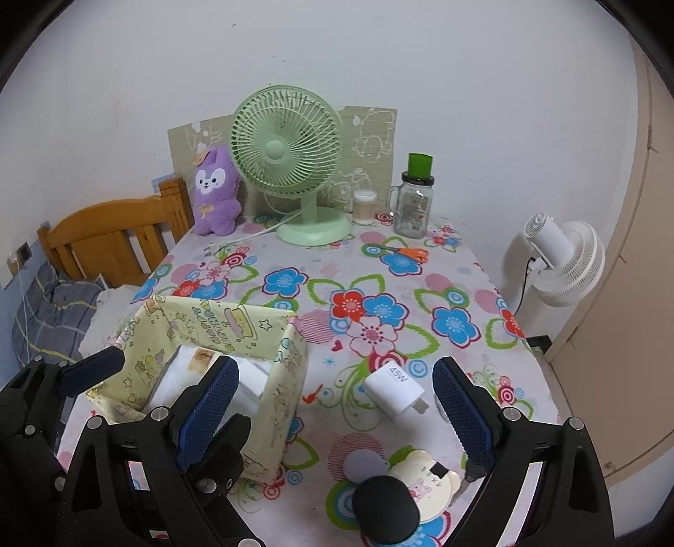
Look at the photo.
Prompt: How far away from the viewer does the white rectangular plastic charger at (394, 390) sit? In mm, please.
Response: 255 mm

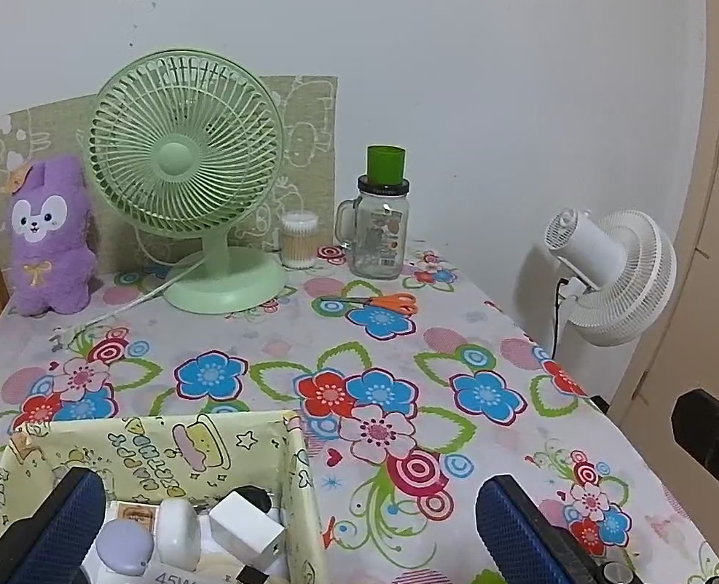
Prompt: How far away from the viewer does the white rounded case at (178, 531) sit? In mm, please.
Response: 230 mm

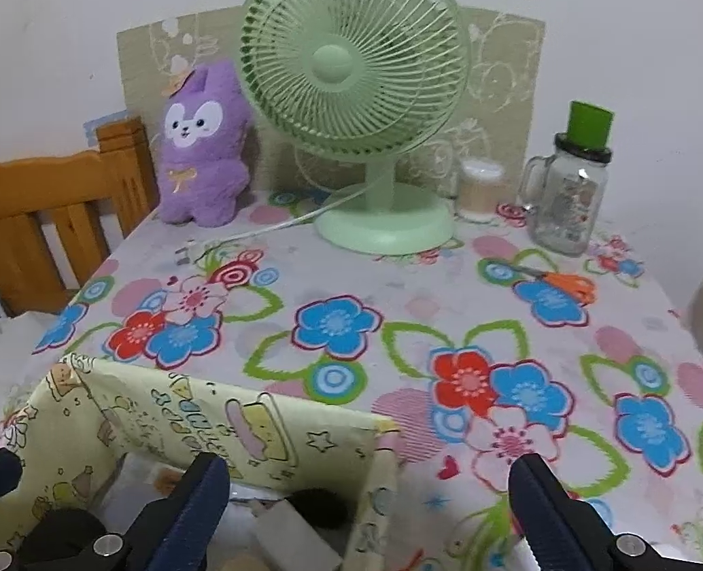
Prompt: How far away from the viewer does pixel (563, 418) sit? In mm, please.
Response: 276 mm

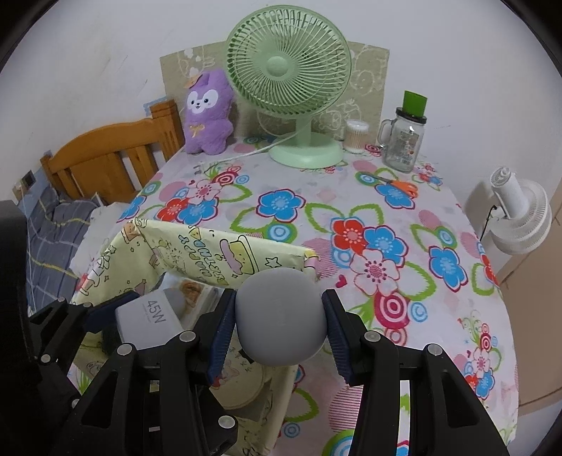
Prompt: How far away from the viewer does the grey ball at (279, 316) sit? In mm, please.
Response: 100 mm

